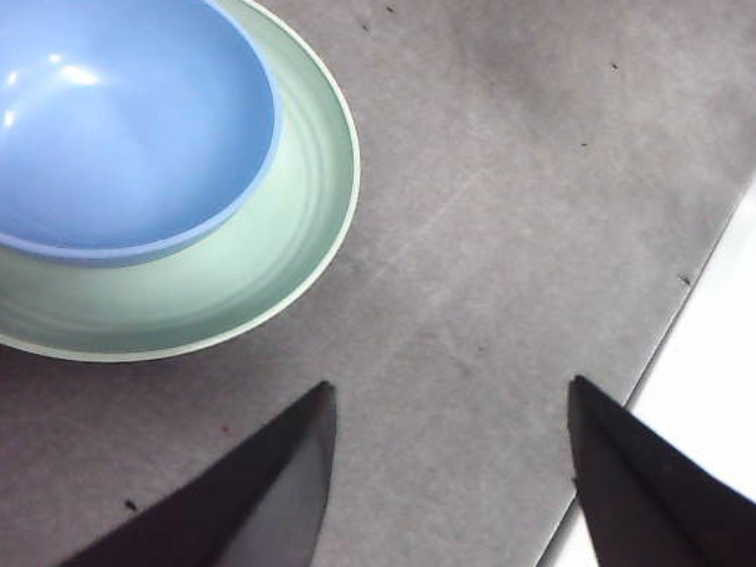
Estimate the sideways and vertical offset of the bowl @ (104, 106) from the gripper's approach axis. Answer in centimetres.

Left: 15.0 centimetres, up: 2.4 centimetres.

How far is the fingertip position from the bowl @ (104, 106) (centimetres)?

23.8 centimetres.

